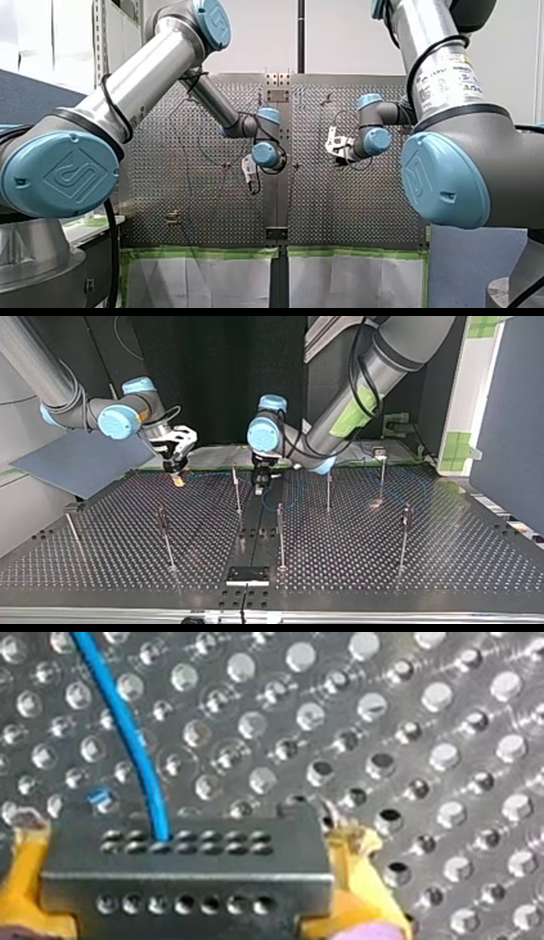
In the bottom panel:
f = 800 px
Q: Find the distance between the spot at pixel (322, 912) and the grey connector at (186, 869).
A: 2.1 cm.
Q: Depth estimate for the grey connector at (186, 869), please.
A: 11.5 cm.
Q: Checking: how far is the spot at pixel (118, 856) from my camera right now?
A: 11.8 cm.
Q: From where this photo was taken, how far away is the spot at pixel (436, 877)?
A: 27.9 cm.
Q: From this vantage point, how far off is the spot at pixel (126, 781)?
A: 28.8 cm.
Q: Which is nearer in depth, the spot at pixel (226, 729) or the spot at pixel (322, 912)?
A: The spot at pixel (322, 912).
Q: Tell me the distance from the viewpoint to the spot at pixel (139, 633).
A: 27.0 cm.
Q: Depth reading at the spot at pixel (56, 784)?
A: 29.4 cm.
